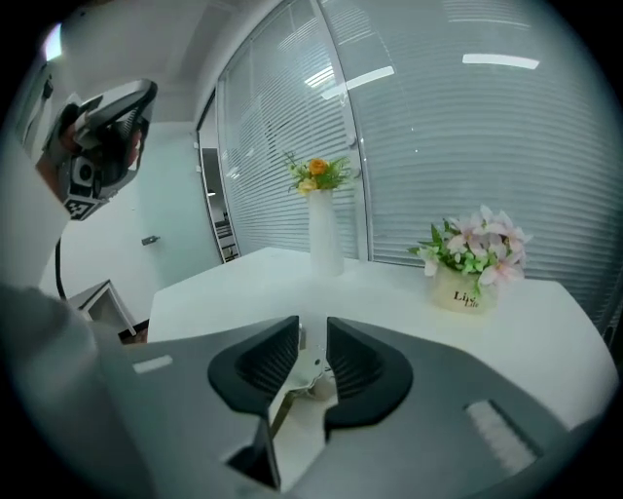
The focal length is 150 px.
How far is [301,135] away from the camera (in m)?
0.506

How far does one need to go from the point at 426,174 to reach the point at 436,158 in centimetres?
5.1

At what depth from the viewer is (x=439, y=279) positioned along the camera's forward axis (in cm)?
21.3

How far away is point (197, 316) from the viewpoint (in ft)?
0.959

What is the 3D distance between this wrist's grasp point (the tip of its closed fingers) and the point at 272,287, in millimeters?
311

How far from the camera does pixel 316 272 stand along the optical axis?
0.414m

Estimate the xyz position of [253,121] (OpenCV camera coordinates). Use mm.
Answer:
(-335, -705, 653)

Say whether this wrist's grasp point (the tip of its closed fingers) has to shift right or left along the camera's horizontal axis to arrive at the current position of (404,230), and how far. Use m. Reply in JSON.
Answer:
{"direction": "right", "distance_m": 0.275}

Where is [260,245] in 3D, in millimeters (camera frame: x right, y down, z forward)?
(-336, -4, 915)

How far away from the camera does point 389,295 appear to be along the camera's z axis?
11.15 inches

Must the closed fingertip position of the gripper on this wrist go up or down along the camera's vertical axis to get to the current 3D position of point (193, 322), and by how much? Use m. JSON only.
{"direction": "down", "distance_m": 0.130}

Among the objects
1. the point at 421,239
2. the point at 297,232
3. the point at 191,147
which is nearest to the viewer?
the point at 421,239

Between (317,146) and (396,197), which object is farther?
(317,146)

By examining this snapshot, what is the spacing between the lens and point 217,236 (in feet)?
5.911

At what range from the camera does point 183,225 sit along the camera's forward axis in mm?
1472

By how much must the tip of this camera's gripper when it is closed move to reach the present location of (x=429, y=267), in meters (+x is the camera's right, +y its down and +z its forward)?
(0.203, -0.017, 0.101)

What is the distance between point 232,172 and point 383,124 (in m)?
1.017

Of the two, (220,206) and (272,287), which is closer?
(272,287)

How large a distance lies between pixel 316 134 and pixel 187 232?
191.2 centimetres

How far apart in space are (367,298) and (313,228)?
214 mm

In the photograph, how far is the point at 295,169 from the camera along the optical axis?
0.371m

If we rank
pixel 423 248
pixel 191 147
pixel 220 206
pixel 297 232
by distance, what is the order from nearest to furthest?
1. pixel 423 248
2. pixel 297 232
3. pixel 191 147
4. pixel 220 206

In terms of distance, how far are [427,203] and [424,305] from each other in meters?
0.264

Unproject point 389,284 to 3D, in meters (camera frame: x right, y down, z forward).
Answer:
(0.185, 0.092, 0.323)

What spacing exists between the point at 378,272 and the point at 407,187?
0.817 feet

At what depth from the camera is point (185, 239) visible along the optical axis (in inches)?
58.86
